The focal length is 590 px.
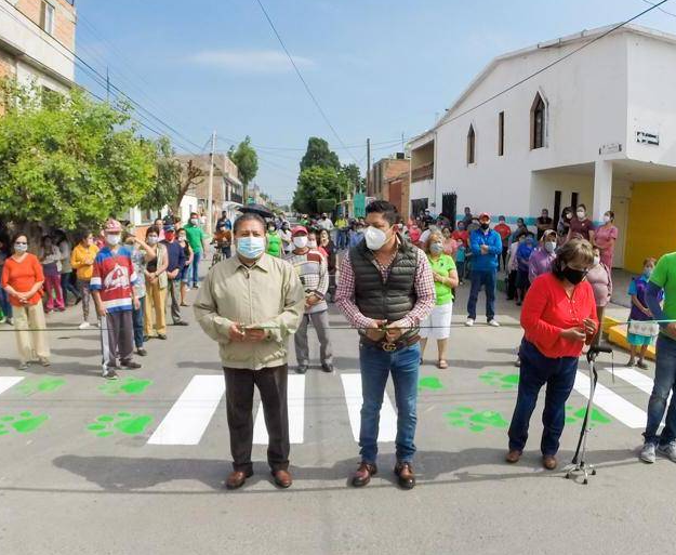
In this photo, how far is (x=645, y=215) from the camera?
1681 centimetres

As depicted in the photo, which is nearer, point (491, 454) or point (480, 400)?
point (491, 454)

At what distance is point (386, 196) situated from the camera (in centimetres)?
4620

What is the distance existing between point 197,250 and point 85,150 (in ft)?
12.6

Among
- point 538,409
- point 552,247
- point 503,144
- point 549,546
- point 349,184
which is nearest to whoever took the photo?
point 549,546

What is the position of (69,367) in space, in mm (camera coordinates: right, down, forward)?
(-3574, 1195, 7822)

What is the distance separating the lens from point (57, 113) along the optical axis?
467 inches

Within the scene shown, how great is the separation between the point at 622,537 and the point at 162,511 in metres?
2.91

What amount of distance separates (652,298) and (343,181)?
6185 centimetres

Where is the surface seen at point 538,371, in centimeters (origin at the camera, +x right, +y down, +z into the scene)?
(152, 72, 445)

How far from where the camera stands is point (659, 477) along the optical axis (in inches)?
175

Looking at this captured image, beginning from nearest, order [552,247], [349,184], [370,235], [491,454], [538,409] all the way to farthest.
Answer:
[370,235]
[491,454]
[538,409]
[552,247]
[349,184]

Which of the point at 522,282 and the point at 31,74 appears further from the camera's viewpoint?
the point at 31,74

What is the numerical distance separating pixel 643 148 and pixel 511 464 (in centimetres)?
1046

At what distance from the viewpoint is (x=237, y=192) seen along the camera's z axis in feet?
254

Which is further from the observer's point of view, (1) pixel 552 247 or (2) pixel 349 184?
(2) pixel 349 184

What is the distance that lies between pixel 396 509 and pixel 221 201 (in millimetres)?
58380

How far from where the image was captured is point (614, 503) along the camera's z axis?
400 centimetres

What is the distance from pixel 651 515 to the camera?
12.6 ft

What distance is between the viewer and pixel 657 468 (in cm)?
460

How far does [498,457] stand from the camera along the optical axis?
4.78 metres

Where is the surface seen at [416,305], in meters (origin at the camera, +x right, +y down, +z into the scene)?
(0.57, 0.20, 4.25)

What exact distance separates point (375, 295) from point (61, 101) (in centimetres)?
1200
